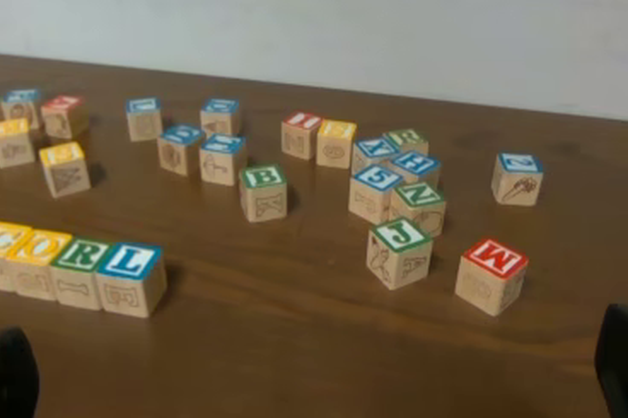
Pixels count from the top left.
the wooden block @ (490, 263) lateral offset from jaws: 11.2 centimetres right
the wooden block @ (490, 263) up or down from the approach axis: down
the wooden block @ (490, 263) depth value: 33.1 centimetres
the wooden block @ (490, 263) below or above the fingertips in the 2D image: above
